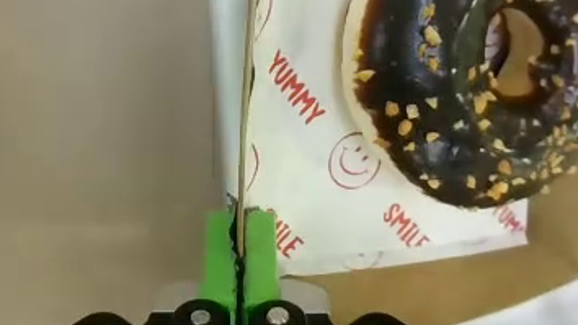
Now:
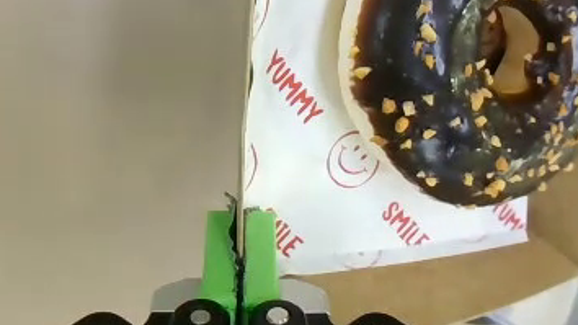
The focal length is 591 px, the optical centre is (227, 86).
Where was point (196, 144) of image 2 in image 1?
[28, 137]
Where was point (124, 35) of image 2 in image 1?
out of view
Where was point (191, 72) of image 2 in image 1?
out of view
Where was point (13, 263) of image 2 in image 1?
out of view
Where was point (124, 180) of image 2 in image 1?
out of view
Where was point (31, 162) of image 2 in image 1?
out of view
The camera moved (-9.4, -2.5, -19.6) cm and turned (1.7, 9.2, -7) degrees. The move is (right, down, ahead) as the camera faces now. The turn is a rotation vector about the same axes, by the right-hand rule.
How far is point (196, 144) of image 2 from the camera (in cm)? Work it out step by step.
Same point in image 1: (28, 137)
Lens distortion: too large to triangulate
Depth ≈ 40.4 cm
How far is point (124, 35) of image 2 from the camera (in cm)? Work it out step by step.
Same point in image 1: out of view, so can't triangulate
Depth ≈ 38.2 cm
